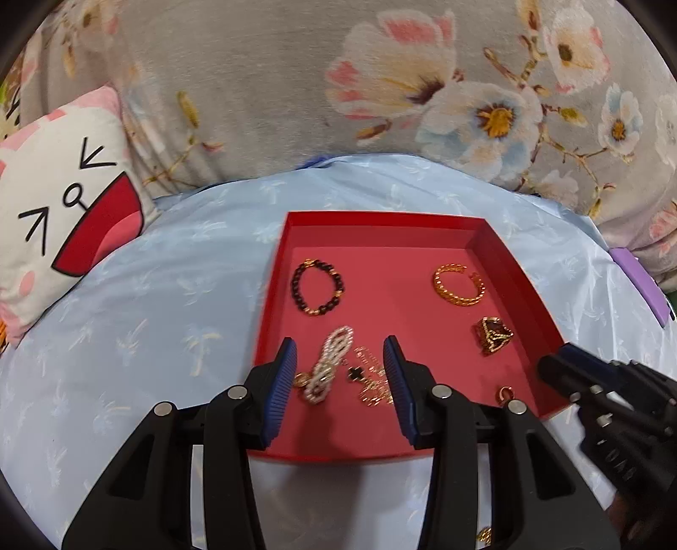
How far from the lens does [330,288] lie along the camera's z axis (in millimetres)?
260

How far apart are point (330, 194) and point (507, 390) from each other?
0.32 m

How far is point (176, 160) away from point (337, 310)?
394 millimetres

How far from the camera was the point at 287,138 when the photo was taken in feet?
1.18

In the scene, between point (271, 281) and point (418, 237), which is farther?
point (418, 237)

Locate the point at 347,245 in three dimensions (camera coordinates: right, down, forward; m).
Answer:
(0.010, -0.034, 0.307)

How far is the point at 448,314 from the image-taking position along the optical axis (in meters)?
0.24

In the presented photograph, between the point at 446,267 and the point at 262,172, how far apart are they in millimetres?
322

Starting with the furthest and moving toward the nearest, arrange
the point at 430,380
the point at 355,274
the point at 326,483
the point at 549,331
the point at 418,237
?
the point at 418,237
the point at 355,274
the point at 549,331
the point at 326,483
the point at 430,380

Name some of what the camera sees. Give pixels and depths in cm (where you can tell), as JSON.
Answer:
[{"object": "pearl clip", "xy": [330, 364], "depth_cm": 18.7}, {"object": "small gold ring", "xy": [505, 394]}, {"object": "gold cuff bangle", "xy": [460, 284]}, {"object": "black clover", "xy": [355, 374], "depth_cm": 19.1}, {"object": "dark stone", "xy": [493, 335], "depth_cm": 20.4}, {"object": "red tray", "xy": [381, 221], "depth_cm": 28.8}]

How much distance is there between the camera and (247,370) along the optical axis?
0.629ft

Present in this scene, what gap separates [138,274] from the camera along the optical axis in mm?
257

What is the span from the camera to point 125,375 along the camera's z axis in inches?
6.58

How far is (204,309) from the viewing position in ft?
0.78

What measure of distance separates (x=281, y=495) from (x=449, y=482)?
13.9cm

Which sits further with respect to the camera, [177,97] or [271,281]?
[177,97]

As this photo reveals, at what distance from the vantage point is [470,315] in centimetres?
23.8

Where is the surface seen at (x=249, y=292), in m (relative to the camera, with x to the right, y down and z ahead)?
(-0.091, 0.018, 0.256)
